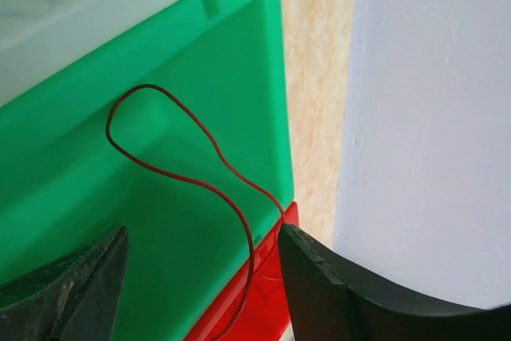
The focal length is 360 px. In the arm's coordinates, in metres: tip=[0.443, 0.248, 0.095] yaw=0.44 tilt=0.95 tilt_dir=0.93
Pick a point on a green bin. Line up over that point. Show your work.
Green bin: at (26, 184)
Spot straight below the gripper: (99, 177)
Error right in the image ≈ -0.036 m
Error up in the image ≈ 0.011 m
Image right, in the arm's axes = (cos(yaw), sin(yaw)) = (cos(0.44), sin(0.44)) = (0.905, 0.426)
Image up, in the arm's axes = (-sin(yaw), cos(yaw)) = (-0.426, 0.905)
Move = error right · image right + error up · image up = -0.036 · (0.905, 0.426) + 0.011 · (-0.426, 0.905) = (-0.037, -0.005) m
Target = tip + move = (0.443, 0.248) + (-0.037, -0.005) = (0.406, 0.243) m
Length of the move = √((-0.037)² + (-0.005)²) = 0.037 m
Lined up to begin with (within 0.02 m)? 0.037 ≥ 0.02, so no
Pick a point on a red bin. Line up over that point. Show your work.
Red bin: at (252, 314)
Spot straight below the gripper: (99, 177)
Error right in the image ≈ 0.076 m
Error up in the image ≈ -0.125 m
Image right, in the arm's axes = (cos(yaw), sin(yaw)) = (cos(0.44), sin(0.44)) = (0.905, 0.426)
Image up, in the arm's axes = (-sin(yaw), cos(yaw)) = (-0.426, 0.905)
Move = error right · image right + error up · image up = 0.076 · (0.905, 0.426) + (-0.125) · (-0.426, 0.905) = (0.122, -0.081) m
Target = tip + move = (0.443, 0.248) + (0.122, -0.081) = (0.565, 0.167) m
Length of the move = √(0.122² + (-0.081)²) = 0.146 m
Lined up to begin with (within 0.02 m)? 0.146 ≥ 0.02, so no
